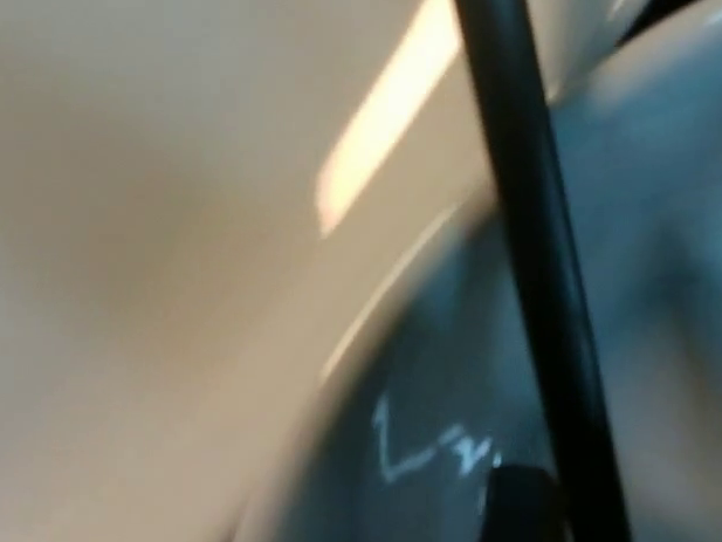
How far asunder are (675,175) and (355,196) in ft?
0.126

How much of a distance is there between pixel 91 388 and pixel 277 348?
2.3cm

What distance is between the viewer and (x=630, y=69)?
0.114 metres

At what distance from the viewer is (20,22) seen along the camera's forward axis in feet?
0.418

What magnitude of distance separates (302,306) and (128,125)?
0.098ft

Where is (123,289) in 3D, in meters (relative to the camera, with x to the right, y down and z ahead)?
(-0.029, 0.002, 0.132)

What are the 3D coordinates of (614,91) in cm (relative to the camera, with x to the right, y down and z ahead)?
(2.8, -2.0, 11.4)

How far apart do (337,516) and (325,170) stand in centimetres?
4.1

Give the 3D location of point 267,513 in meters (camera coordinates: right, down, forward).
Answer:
(-0.010, 0.026, 0.117)

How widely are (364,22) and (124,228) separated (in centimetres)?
3.8

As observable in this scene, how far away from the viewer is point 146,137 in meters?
0.129

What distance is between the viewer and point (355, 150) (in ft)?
0.419

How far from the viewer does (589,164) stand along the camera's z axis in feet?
0.391

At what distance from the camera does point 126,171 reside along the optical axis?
0.426ft

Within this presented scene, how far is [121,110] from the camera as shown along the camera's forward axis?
0.129m

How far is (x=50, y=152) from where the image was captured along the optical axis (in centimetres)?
13.0

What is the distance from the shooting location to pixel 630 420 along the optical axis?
13.8 centimetres
